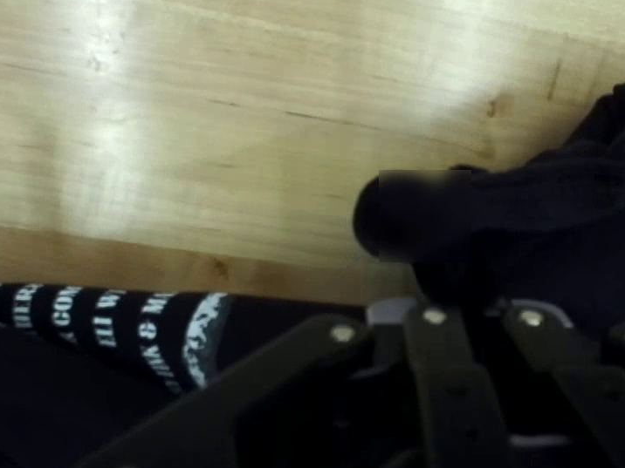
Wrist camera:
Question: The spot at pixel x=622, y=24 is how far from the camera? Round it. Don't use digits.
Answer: Twenty-four centimetres.

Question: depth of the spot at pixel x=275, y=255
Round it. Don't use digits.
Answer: Twenty-five centimetres.

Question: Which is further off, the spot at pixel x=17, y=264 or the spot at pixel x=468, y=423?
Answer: The spot at pixel x=17, y=264.

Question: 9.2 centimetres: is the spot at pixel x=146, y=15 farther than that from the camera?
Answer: Yep.

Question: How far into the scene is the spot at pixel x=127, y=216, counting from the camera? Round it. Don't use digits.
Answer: Twenty-four centimetres.

